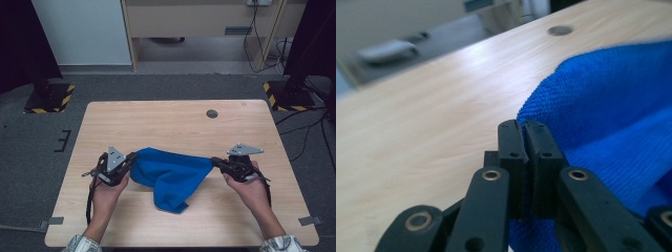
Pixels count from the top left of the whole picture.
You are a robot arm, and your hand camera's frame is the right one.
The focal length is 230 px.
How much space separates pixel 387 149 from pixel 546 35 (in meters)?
0.351

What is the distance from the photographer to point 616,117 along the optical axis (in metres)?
0.165

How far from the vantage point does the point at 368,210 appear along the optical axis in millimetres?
212

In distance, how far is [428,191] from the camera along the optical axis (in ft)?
0.722

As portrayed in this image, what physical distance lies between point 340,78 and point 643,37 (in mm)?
1401

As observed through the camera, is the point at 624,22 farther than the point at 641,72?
Yes

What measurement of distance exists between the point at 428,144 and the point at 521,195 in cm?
21.2

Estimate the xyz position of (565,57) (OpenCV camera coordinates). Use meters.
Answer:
(0.100, -0.112, 0.375)

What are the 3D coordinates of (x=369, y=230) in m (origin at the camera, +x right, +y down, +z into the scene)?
(-0.121, 0.093, 0.198)

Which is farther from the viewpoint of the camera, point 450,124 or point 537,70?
point 537,70

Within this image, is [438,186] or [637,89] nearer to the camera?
[637,89]

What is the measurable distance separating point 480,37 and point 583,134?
1.940 m

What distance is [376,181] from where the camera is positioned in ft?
0.776

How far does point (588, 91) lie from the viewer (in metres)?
0.144

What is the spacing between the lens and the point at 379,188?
0.229 meters

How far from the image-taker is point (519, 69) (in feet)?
1.196

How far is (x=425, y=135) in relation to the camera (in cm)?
27.8
